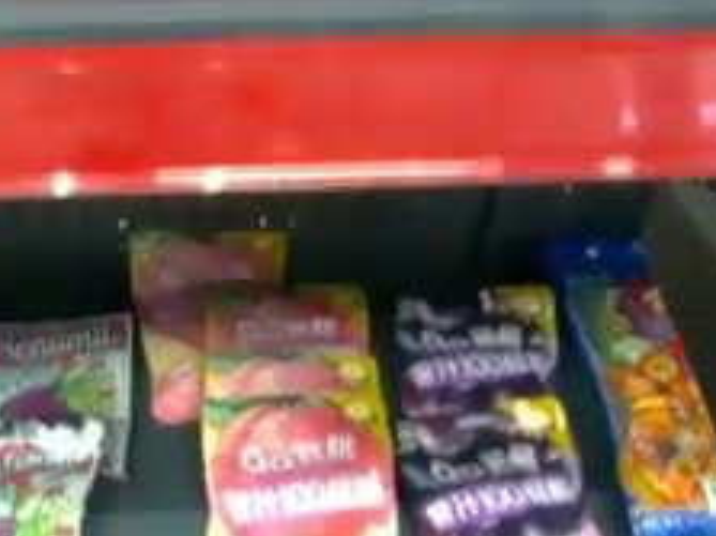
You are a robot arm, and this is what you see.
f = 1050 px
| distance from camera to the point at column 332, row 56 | 11 in. |
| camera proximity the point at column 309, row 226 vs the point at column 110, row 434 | The point at column 110, row 434. |
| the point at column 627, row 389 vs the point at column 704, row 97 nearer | The point at column 704, row 97. |
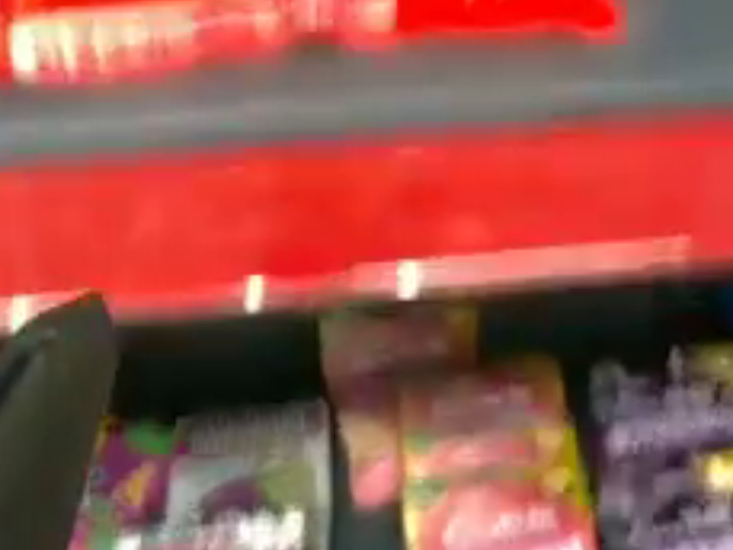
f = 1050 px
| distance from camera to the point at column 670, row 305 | 29 in. |
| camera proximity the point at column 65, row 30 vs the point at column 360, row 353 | The point at column 65, row 30. |
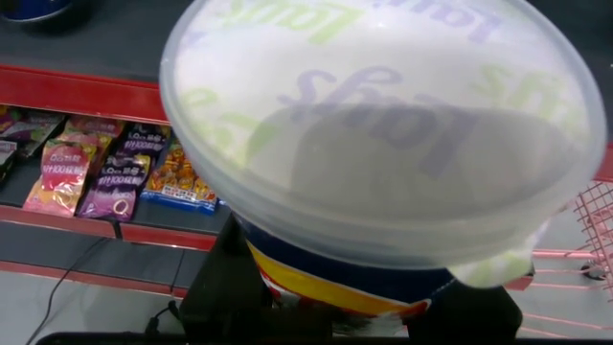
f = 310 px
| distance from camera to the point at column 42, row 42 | 13 in. |
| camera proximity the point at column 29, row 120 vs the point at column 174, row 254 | The point at column 29, row 120. |
